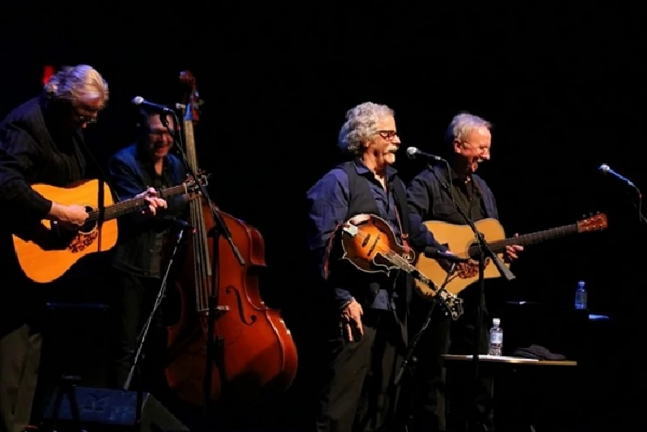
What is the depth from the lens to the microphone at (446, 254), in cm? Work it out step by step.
Edge pixels: (424, 250), (468, 261)
Actual span across the line of sight: about 25.8 cm
Span in pixels = sqrt((468 - 424)^2 + (261 - 250)^2) = 45 px
Focal length: about 1660 px
Depth = focal length * actual span / span in pixels = 1660 * 25.8 / 45 = 951.7 cm
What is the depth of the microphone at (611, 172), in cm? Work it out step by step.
Edge pixels: (601, 164), (635, 187)
Actual span across the line of sight: about 23.4 cm
Span in pixels = sqrt((635 - 601)^2 + (187 - 164)^2) = 41 px
Depth = focal length * actual span / span in pixels = 1660 * 23.4 / 41 = 947.4 cm
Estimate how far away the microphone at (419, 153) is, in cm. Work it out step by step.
Edge pixels: (406, 154), (444, 159)
Actual span across the line of sight: about 20.0 cm
Span in pixels = sqrt((444 - 406)^2 + (159 - 154)^2) = 38 px
Depth = focal length * actual span / span in pixels = 1660 * 20.0 / 38 = 873.7 cm
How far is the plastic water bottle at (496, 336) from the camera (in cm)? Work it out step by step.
Edge pixels: (497, 317), (495, 355)
Actual span across the line of sight: about 23.5 cm
Span in pixels = sqrt((497 - 495)^2 + (355 - 317)^2) = 38 px
Depth = focal length * actual span / span in pixels = 1660 * 23.5 / 38 = 1026.6 cm
